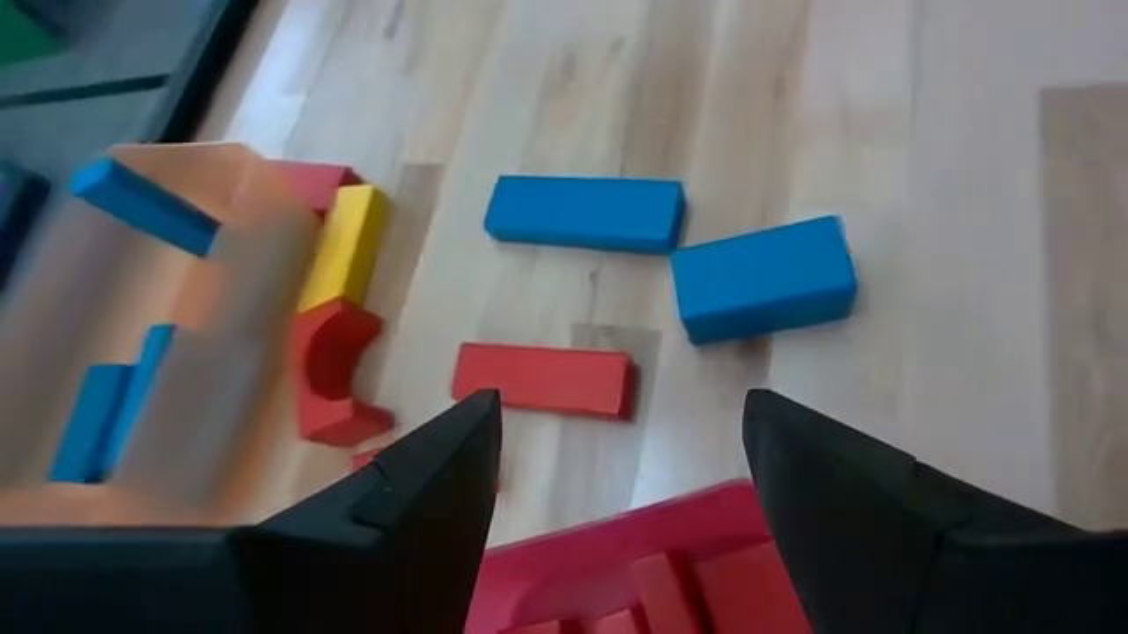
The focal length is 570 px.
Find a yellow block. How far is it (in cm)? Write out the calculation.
Location: (349, 235)
Edge pixels: (319, 243), (375, 261)
Span in pixels = sqrt((375 - 319)^2 + (261 - 243)^2) = 59 px
Real span: about 3.0 cm
Distance from the camera = focal length * real span / span in pixels = 570 * 3.0 / 59 = 29.0 cm
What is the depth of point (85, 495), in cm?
26.3
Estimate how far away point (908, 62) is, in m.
0.242
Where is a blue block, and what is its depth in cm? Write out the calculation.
Location: (765, 280)
Edge pixels: (677, 301), (852, 263)
Span in pixels = sqrt((852 - 677)^2 + (301 - 263)^2) = 179 px
Real span: about 6.0 cm
Distance from the camera = focal length * real span / span in pixels = 570 * 6.0 / 179 = 19.1 cm
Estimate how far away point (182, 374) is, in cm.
25.1
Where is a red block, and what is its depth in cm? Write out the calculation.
Location: (554, 379)
Edge pixels: (455, 369), (634, 386)
Span in pixels = sqrt((634 - 455)^2 + (386 - 369)^2) = 180 px
Real span: about 7.7 cm
Distance from the camera = focal length * real span / span in pixels = 570 * 7.7 / 180 = 24.4 cm
